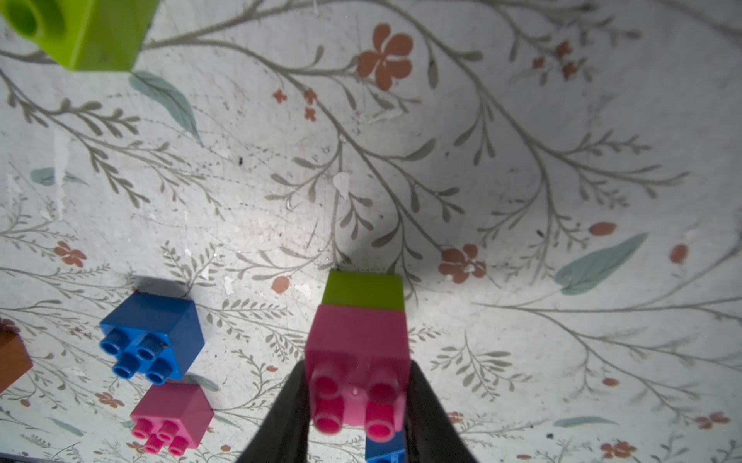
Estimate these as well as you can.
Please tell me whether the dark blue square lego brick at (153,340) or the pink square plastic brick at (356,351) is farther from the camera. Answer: The dark blue square lego brick.
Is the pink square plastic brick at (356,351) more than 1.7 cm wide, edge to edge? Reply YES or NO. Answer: YES.
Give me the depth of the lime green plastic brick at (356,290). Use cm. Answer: 10.1 cm.
